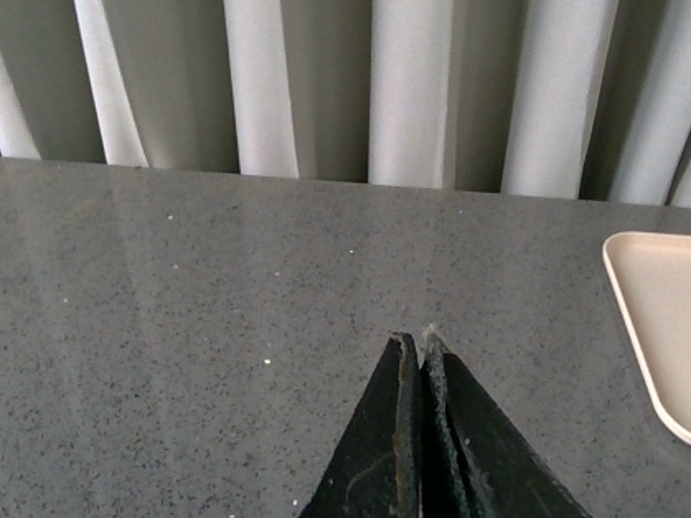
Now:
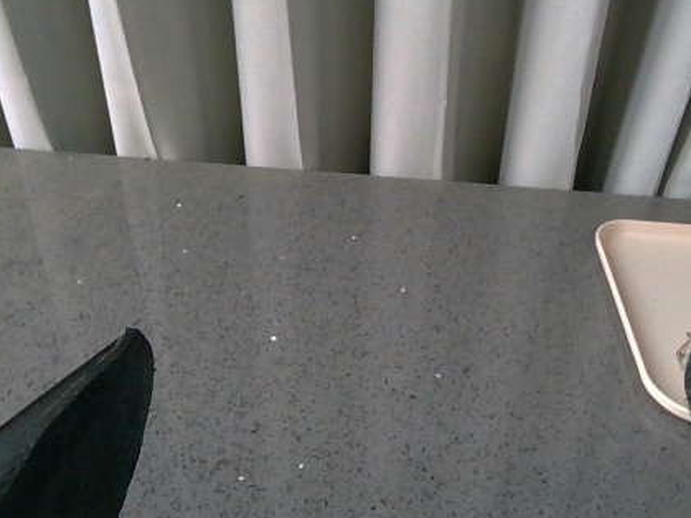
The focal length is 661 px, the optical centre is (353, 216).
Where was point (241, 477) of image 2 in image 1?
[232, 515]
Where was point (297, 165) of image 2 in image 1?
[293, 174]
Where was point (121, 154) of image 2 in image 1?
[111, 162]
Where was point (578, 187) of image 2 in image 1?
[583, 196]
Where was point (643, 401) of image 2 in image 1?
[656, 429]
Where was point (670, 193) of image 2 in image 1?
[679, 202]
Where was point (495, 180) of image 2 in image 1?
[498, 189]
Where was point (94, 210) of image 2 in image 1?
[83, 222]
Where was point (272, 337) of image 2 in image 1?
[266, 360]
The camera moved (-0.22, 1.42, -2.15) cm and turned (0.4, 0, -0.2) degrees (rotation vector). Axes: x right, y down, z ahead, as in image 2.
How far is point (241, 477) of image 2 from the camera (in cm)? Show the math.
Match in image 1: (232, 515)
Lens distortion: small
Corrected for the turn = (232, 515) rotated by (-0.4, 0, 0.2) degrees = (231, 520)
Disparity in y = 520 - 477 = 43 px
Pixels from centre = 520 - 216 = 304 px
Depth = (focal length * move down - pixels from centre * move ahead) / disparity = (661 * 1.42 - 304 * (-2.15)) / 43 = (938.62 - (-653.6)) / 43 = 1592.22 / 43 = 37.0 cm
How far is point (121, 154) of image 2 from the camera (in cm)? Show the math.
Match in image 1: (111, 162)
Lens distortion: small
Corrected for the turn = (111, 162) rotated by (-0.4, 0, 0.2) degrees = (111, 166)
Disparity in y = 166 - 154 = 12 px
Pixels from centre = 166 - 216 = -50 px
Depth = (focal length * move down - pixels from centre * move ahead) / disparity = (661 * 1.42 - (-50) * (-2.15)) / 12 = (938.62 - 107.5) / 12 = 831.12 / 12 = 69.3 cm
